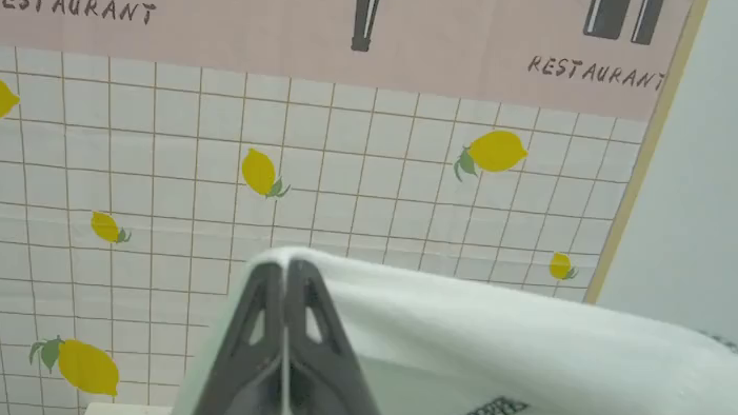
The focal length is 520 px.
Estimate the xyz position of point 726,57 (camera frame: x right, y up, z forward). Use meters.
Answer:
(0.548, 0.231, 0.922)

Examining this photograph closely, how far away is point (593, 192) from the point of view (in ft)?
2.361

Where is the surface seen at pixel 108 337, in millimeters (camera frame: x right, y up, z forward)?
(-344, -172, 633)

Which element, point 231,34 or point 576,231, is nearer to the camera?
point 231,34

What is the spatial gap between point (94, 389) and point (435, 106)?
58.6 centimetres

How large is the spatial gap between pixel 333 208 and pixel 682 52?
1.453ft

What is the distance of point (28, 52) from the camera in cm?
50.3

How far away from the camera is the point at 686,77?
2.979 ft

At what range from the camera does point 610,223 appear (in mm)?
742

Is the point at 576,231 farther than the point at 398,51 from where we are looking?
Yes

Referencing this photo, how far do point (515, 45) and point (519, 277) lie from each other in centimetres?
29.5

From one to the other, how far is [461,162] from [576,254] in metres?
0.214

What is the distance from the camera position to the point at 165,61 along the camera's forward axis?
543 mm

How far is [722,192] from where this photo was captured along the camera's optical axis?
1.007m

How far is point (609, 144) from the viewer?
0.703m

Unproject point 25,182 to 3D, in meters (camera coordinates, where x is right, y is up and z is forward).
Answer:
(-0.398, 0.032, 0.544)

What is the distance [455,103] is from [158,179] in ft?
1.173

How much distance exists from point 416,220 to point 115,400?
0.486 m

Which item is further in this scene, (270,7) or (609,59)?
(609,59)

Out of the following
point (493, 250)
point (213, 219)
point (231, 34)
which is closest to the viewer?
point (231, 34)

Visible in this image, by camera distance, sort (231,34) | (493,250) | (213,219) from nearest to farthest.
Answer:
(231,34) < (213,219) < (493,250)

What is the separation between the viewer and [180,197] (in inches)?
23.45

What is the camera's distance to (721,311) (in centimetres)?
110.6
